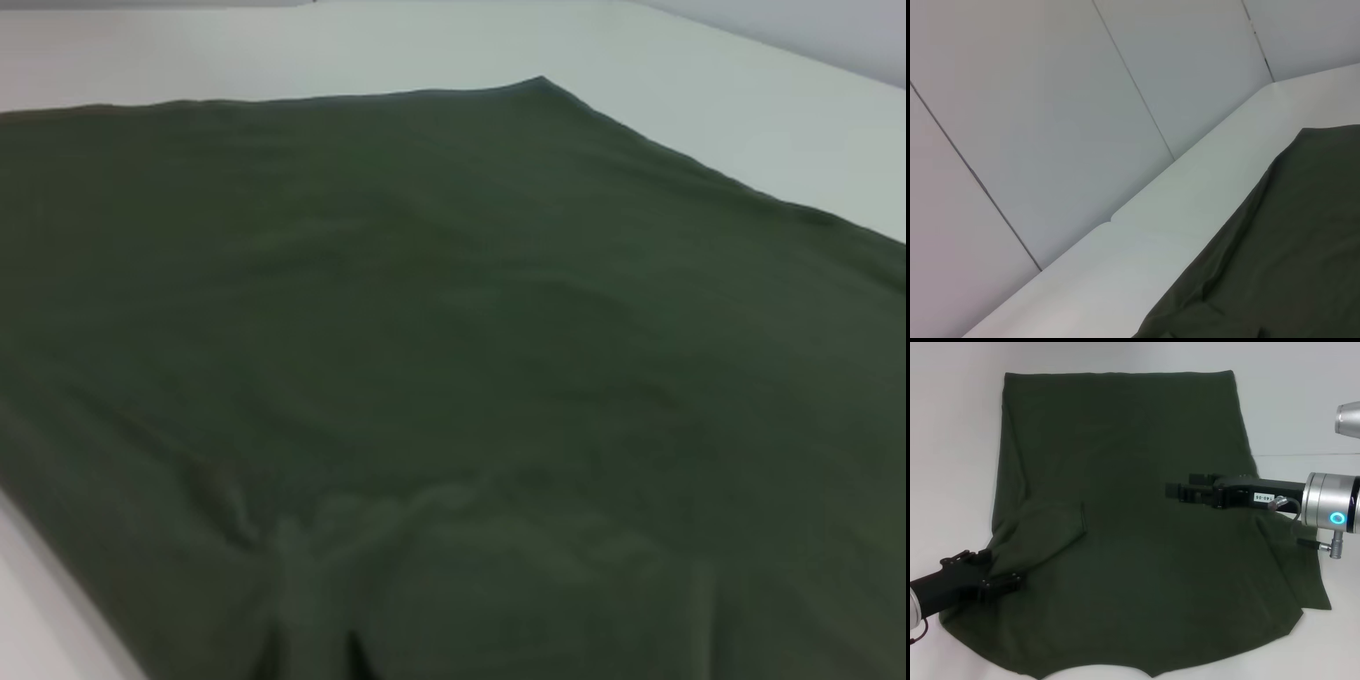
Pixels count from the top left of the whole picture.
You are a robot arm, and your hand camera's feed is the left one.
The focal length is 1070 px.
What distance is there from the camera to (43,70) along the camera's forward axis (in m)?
0.705

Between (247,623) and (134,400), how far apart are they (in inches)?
4.62

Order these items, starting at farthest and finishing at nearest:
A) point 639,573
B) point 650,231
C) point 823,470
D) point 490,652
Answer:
point 650,231 → point 823,470 → point 639,573 → point 490,652

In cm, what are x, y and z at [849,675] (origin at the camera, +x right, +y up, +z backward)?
(10.4, -8.8, -28.7)

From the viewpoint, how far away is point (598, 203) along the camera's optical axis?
1.969 feet

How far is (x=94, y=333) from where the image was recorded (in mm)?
403

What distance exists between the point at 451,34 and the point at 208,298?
57.3 cm

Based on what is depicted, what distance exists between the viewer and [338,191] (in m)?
0.570

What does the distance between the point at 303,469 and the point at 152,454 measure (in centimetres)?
4.8

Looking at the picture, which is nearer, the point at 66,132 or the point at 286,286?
the point at 286,286

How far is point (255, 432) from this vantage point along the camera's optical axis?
35.7cm

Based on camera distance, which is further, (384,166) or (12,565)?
(384,166)

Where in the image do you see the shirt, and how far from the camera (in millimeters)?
(414, 303), 458 millimeters

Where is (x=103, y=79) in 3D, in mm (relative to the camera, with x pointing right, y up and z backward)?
(-229, 170, -701)

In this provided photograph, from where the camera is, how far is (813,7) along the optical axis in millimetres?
1033

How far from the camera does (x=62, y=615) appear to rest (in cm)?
27.5

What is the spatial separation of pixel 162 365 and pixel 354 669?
0.164 meters

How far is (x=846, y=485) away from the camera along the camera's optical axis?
0.369 m
